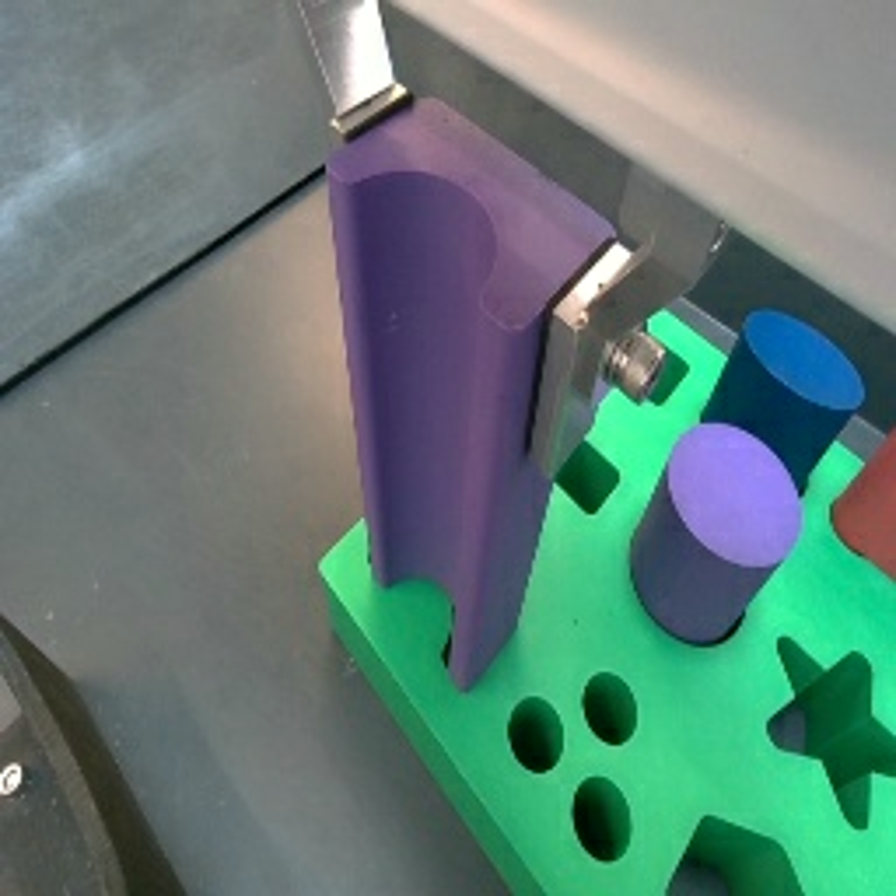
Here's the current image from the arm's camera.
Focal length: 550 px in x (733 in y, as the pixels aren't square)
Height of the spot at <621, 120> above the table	0.231 metres
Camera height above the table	0.270 metres
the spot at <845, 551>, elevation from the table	0.049 metres
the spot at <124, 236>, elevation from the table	0.026 metres
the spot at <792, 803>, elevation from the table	0.050 metres
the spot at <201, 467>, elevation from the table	0.000 metres
